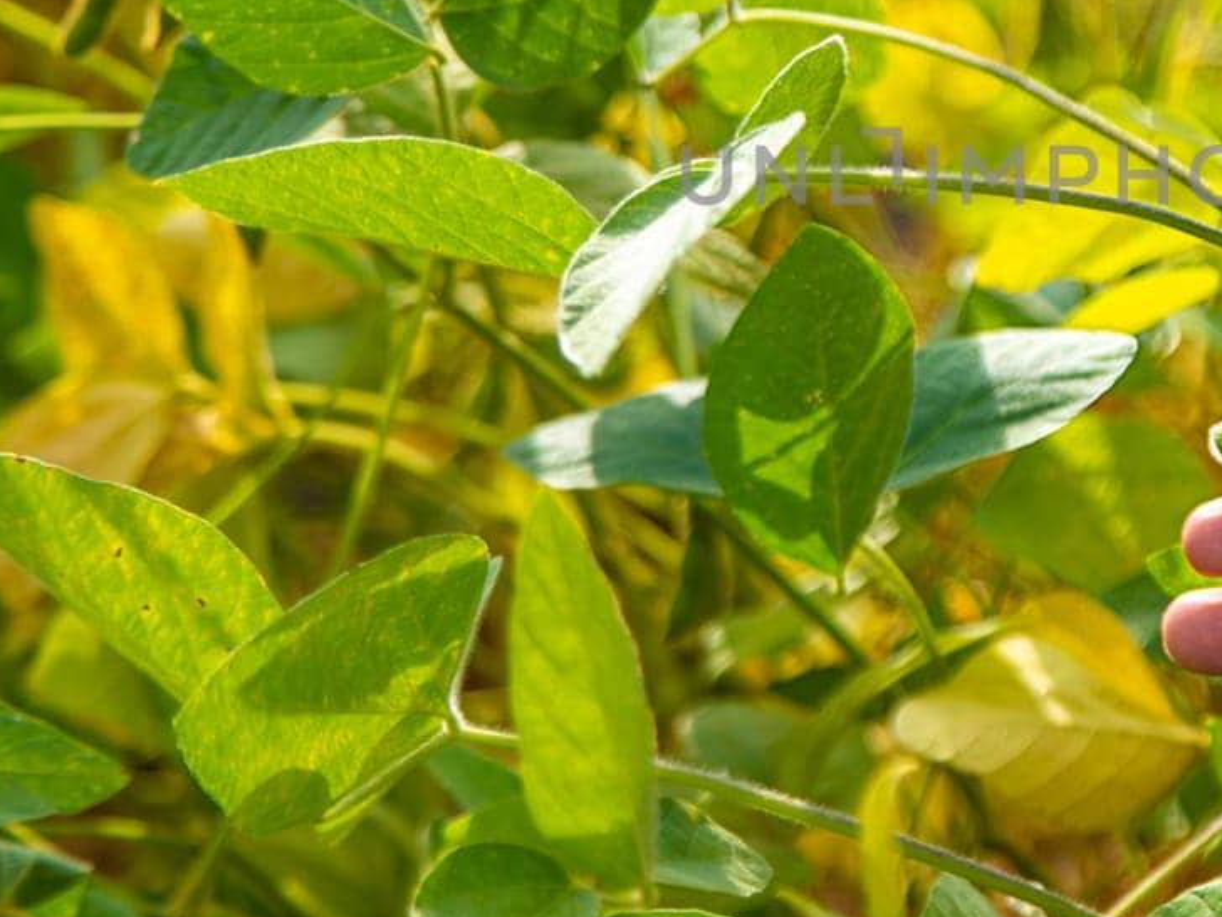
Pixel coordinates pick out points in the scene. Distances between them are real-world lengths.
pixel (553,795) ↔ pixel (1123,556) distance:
22.5cm.
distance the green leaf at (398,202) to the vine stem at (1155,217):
13.9cm.
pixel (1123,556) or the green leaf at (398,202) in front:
The green leaf at (398,202).
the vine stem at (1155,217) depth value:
69.6cm.
